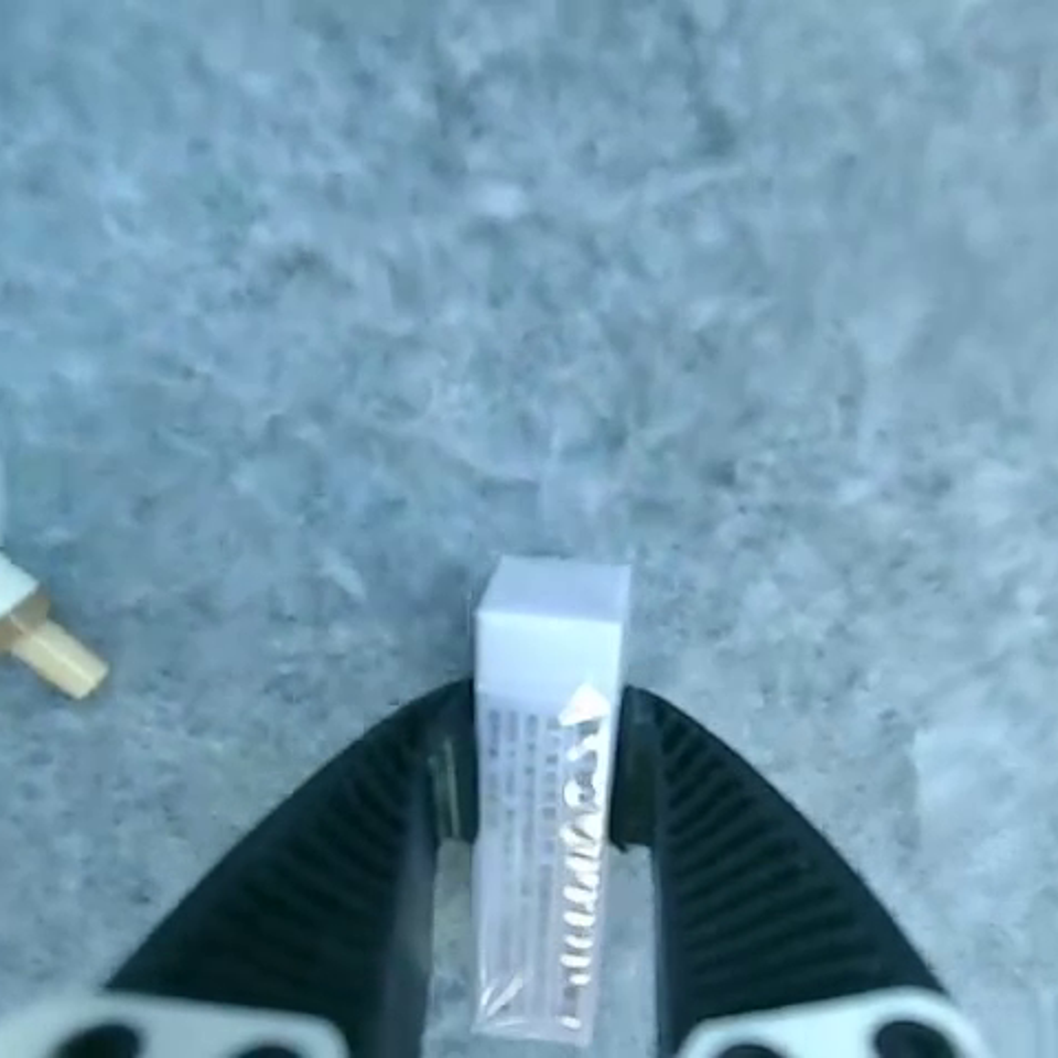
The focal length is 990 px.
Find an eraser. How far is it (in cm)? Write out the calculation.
Position in the image: (543, 849)
Opposite edges: (480, 795), (609, 806)
Span in the image = sqrt((609 - 480)^2 + (806 - 795)^2) = 129 px
Real span: about 1.5 cm
Depth = focal length * real span / span in the image = 990 * 1.5 / 129 = 11.5 cm
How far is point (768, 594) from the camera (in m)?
0.127
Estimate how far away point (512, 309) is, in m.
0.114
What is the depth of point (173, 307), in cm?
11.4
